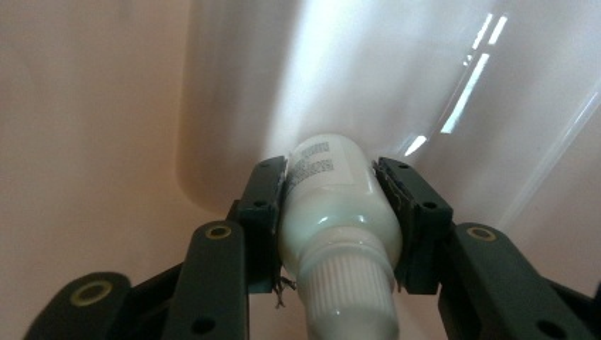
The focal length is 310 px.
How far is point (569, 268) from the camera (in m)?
0.140
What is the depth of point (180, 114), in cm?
12.2
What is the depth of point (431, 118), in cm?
11.4
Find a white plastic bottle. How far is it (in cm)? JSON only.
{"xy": [339, 237], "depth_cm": 6.9}
